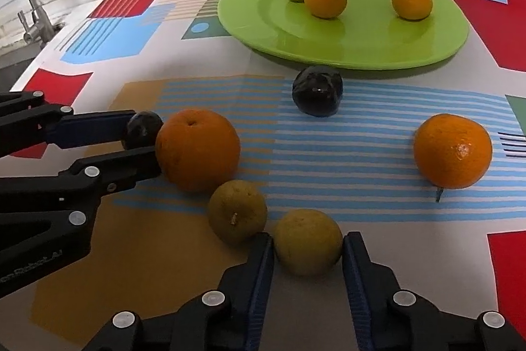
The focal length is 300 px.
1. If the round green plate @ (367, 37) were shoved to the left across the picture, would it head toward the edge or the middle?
The middle.
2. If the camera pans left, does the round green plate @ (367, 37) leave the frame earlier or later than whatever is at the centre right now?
Earlier.
